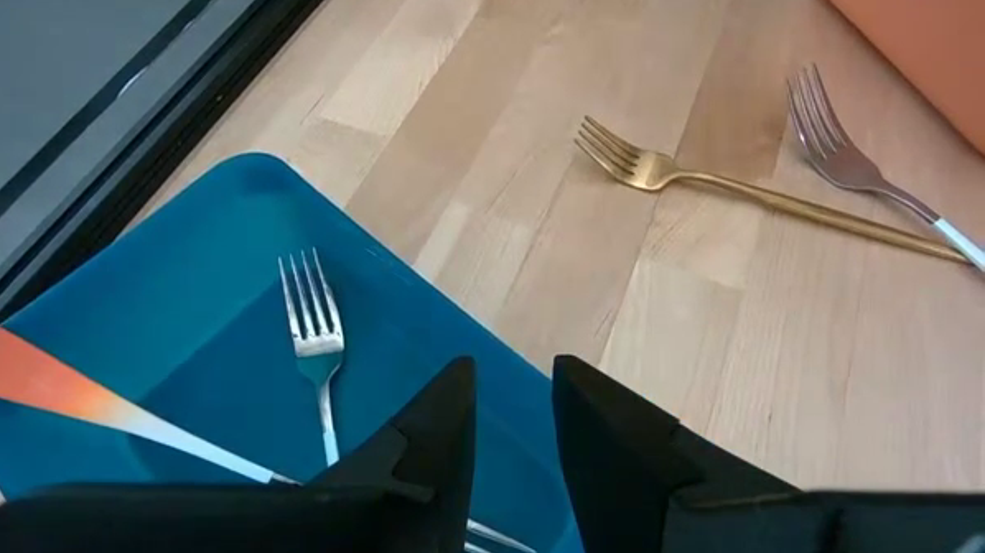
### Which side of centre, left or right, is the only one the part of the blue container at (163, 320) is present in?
Left.

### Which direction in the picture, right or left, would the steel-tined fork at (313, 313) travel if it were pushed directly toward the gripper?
Right.

